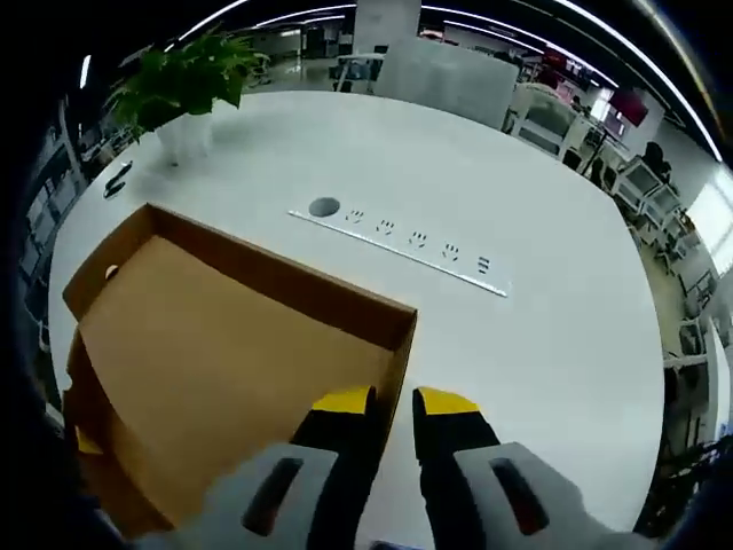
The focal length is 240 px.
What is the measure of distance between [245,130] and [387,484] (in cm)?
73.5

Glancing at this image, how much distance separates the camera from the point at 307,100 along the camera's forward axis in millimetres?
597

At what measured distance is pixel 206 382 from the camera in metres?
0.116

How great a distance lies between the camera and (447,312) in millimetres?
237

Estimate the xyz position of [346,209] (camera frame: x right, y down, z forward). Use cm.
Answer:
(-5.2, -9.1, 30.4)

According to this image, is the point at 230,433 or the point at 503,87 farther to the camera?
the point at 503,87

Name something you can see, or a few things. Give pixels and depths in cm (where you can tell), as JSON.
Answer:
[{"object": "white table", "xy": [550, 321], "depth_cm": 24.2}, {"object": "potted plant", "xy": [182, 75]}]

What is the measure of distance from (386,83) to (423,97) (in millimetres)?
143

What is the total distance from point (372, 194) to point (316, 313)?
0.746ft

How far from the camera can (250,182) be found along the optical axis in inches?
12.90

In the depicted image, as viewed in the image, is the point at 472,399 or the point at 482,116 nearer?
the point at 472,399

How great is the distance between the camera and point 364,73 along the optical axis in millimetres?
2732

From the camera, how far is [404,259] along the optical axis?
0.877ft

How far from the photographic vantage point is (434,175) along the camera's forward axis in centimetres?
37.1

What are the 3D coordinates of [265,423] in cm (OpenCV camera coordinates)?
(-7.0, 8.4, 10.9)

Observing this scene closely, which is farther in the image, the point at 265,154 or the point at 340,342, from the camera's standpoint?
the point at 265,154

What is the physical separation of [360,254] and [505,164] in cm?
41.5

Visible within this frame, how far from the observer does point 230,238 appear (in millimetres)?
141
